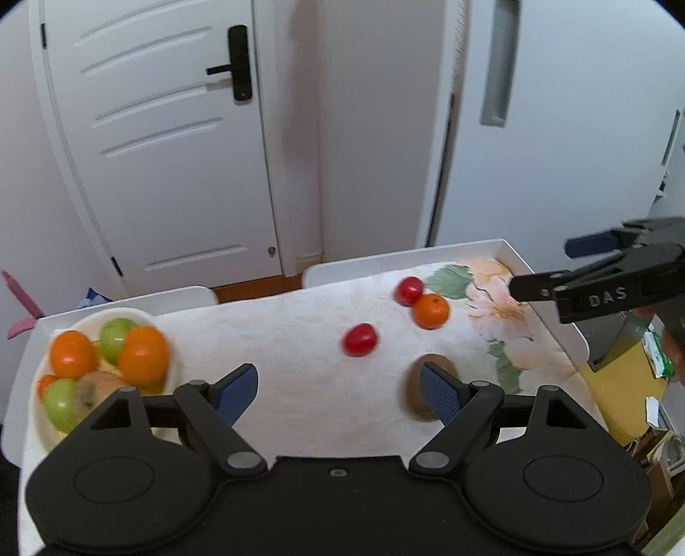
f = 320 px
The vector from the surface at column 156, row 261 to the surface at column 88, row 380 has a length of 122.5 centimeters.
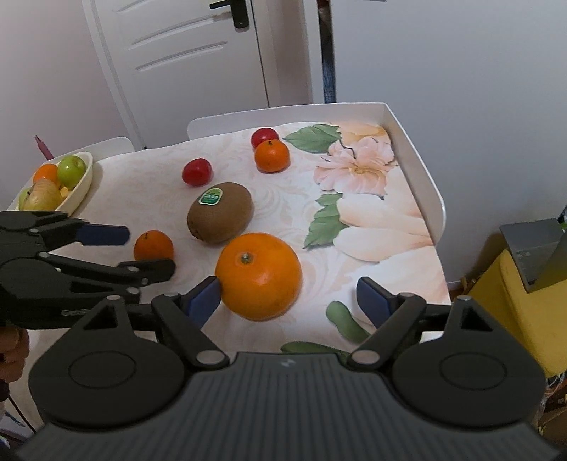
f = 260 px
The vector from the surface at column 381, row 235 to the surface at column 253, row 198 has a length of 12.8 centimeters.
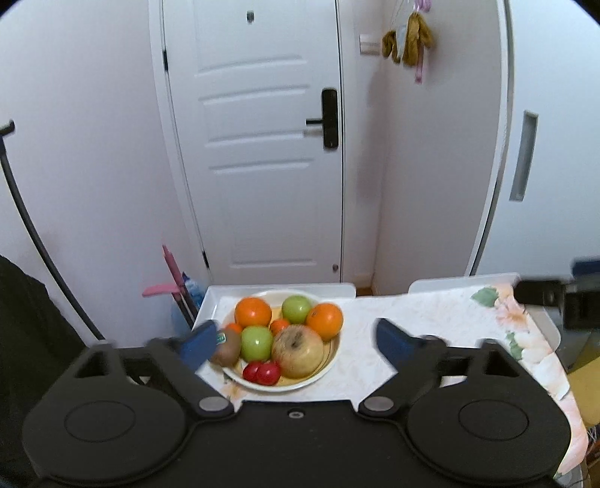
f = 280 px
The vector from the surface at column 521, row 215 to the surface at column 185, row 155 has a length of 132.8 centimeters.
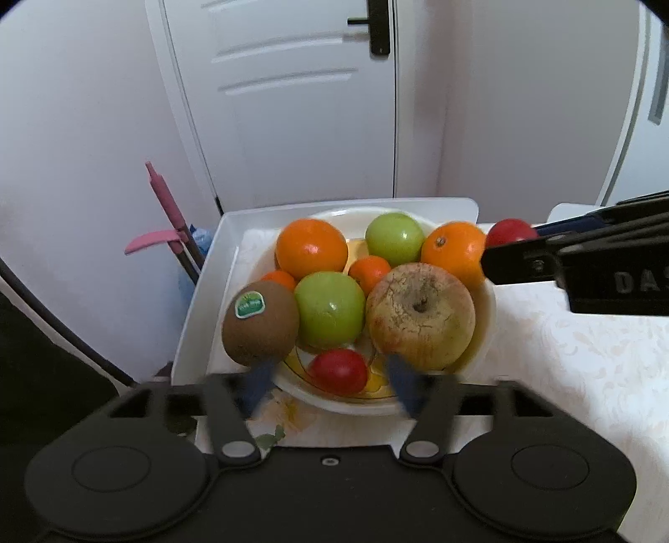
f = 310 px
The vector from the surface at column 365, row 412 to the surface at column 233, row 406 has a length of 11.3 centimeters.
